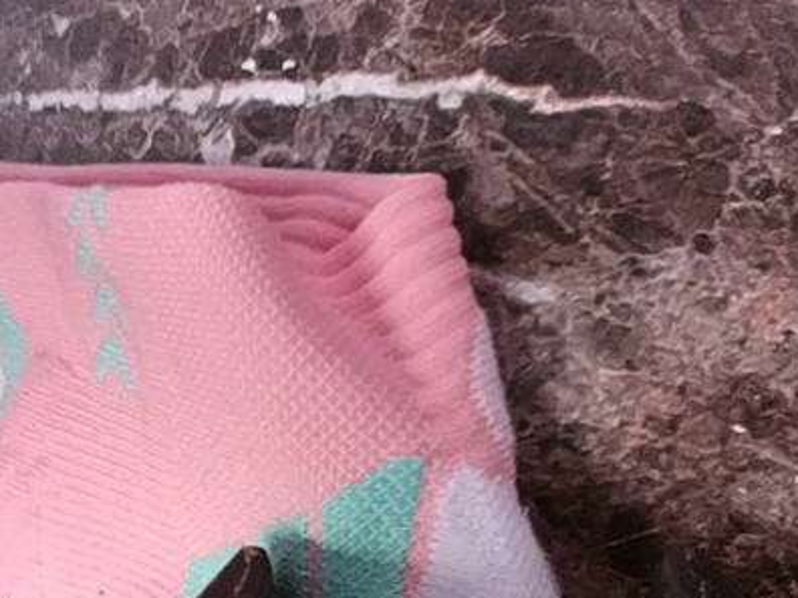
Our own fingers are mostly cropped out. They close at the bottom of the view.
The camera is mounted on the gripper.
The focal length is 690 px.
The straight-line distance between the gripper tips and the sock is two inches.
